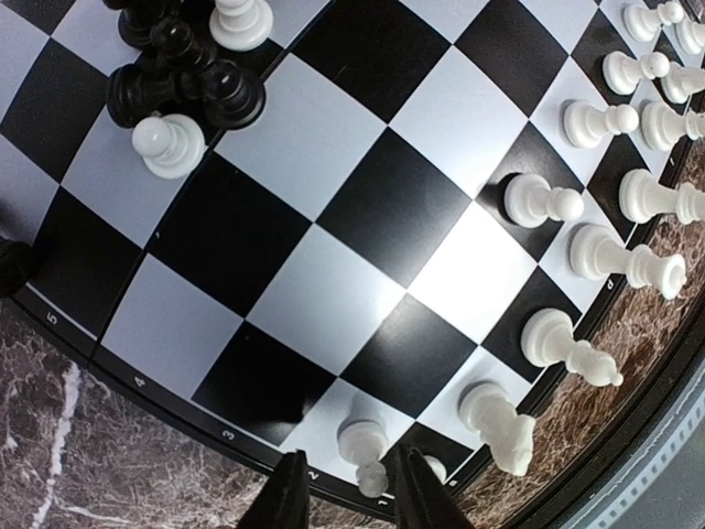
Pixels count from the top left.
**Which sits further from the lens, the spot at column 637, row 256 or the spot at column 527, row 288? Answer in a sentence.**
That would be the spot at column 527, row 288.

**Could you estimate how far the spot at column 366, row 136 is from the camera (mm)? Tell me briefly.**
Somewhere near 92 millimetres.

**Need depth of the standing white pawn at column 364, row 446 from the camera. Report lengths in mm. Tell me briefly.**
103 millimetres.

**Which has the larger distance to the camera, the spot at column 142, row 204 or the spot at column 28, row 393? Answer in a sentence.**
The spot at column 28, row 393 is the farther one.

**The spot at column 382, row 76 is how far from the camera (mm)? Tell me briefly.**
89 millimetres from the camera.

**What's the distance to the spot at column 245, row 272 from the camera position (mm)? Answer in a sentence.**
That's 95 millimetres.

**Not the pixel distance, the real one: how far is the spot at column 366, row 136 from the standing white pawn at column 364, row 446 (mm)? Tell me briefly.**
Around 87 millimetres, point to point.

